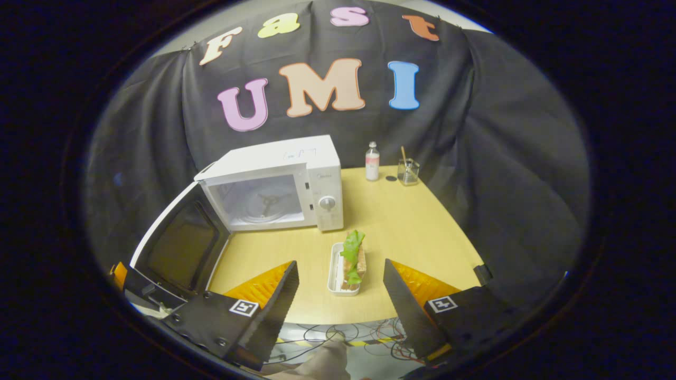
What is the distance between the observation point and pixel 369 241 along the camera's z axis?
1.549 feet

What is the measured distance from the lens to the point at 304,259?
42.5 centimetres

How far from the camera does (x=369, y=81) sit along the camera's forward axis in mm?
575

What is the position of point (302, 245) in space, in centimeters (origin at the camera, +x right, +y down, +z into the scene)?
(-10.5, 16.8, 47.0)

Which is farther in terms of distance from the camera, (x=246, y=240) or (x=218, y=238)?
(x=246, y=240)

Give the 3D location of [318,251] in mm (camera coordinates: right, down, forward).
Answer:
(-58, 181, 450)

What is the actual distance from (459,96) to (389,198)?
763mm

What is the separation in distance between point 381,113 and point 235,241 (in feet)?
2.77

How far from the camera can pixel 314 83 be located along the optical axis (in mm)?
574

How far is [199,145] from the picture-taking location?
2.231 feet

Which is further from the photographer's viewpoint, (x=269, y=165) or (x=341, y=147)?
(x=341, y=147)

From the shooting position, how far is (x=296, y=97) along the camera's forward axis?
61.3cm

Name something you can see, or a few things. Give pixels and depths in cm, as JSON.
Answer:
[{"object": "white microwave", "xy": [274, 182], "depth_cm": 63.4}, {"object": "stick", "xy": [403, 153], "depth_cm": 73.1}, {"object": "small white tray", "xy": [338, 275], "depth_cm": 36.8}, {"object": "small bottle", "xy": [372, 161], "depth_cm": 70.6}, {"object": "wooden table", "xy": [412, 231], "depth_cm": 48.8}]

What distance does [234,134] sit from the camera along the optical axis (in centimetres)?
69.3

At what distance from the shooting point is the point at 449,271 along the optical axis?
341mm

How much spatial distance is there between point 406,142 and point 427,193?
1.046 ft

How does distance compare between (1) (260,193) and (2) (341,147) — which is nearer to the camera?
(1) (260,193)

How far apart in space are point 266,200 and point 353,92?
62.9cm
